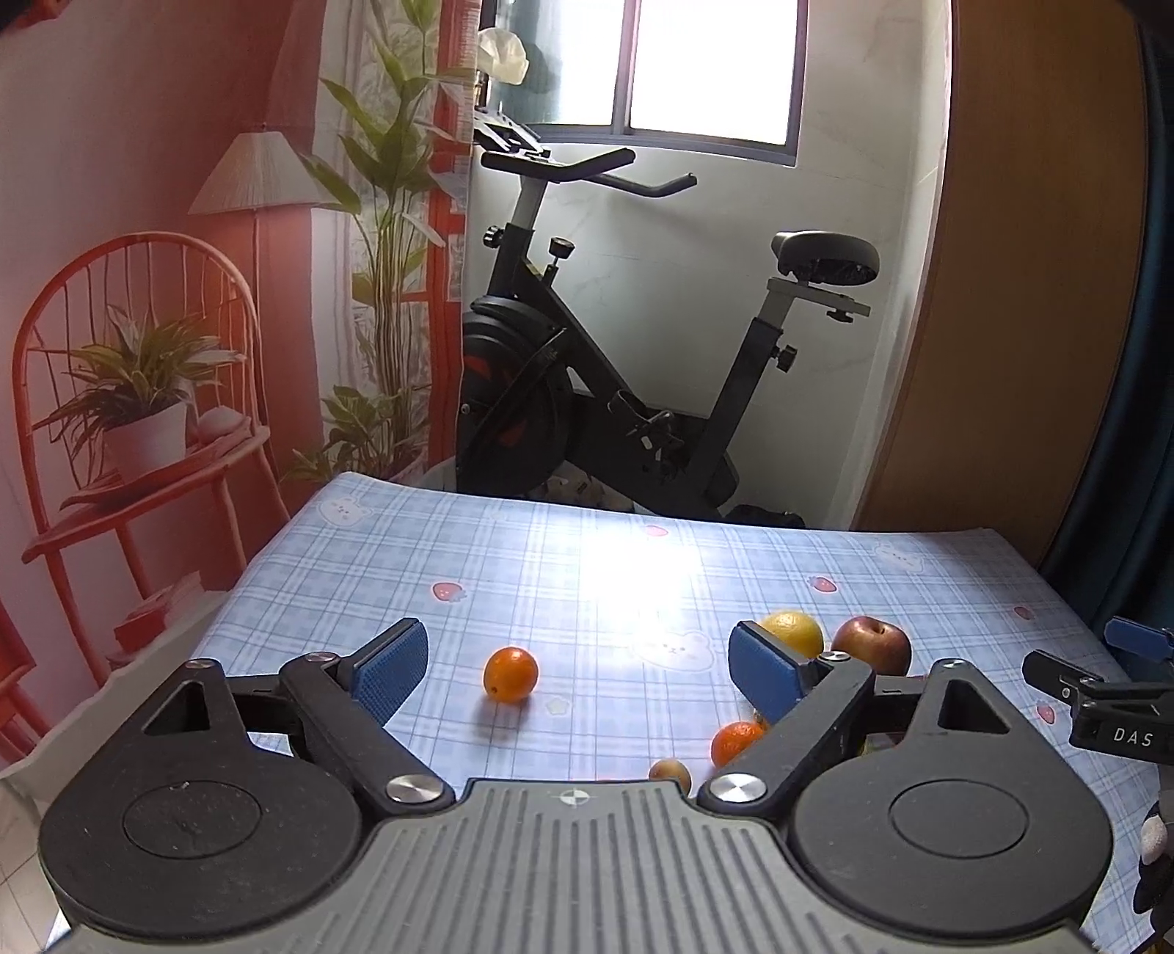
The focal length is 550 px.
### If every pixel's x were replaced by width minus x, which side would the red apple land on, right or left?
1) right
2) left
2) left

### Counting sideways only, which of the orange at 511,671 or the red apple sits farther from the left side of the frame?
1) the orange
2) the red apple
2) the red apple

